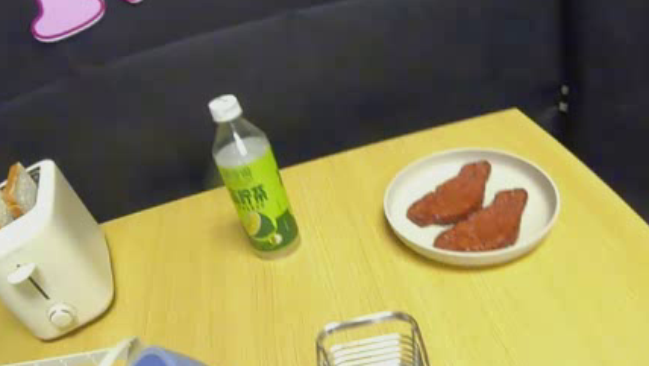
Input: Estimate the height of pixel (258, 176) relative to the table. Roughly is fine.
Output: ~0.12 m
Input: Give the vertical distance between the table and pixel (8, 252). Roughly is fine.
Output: ~0.15 m
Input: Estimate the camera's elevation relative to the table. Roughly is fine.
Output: ~0.38 m
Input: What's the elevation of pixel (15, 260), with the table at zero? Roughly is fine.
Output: ~0.14 m
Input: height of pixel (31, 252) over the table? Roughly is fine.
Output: ~0.14 m
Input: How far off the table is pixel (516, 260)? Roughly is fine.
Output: ~0.00 m
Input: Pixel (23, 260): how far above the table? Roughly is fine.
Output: ~0.14 m
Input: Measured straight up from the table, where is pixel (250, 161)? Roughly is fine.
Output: ~0.15 m
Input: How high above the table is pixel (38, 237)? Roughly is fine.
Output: ~0.15 m
